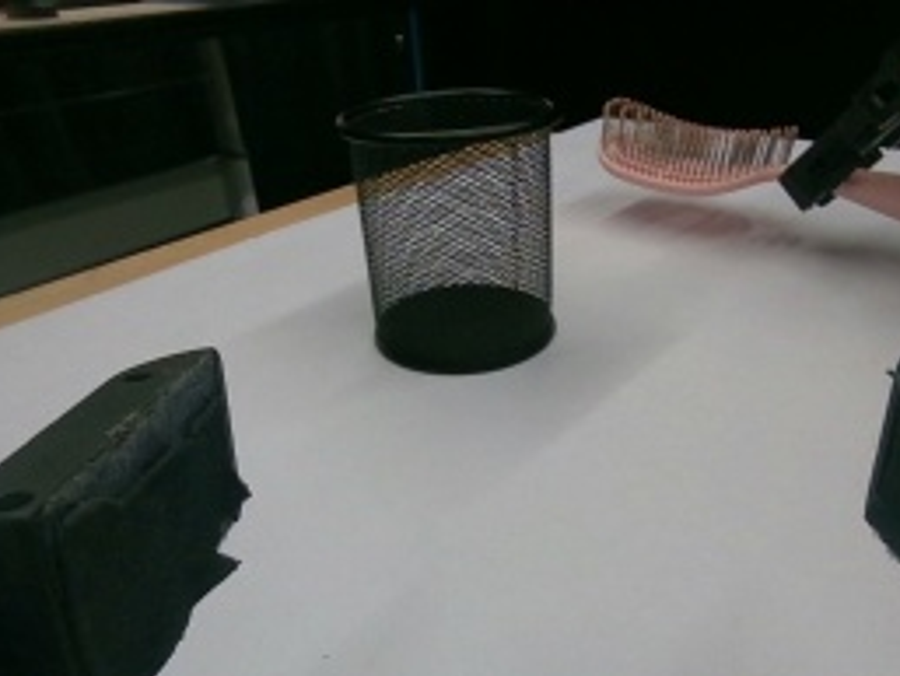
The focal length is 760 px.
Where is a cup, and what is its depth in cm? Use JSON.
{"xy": [453, 148], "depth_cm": 27.2}
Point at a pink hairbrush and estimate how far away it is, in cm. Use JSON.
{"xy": [663, 152], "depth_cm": 45.6}
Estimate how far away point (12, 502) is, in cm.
6.7
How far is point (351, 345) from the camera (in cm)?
35.5
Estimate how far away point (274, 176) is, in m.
2.457
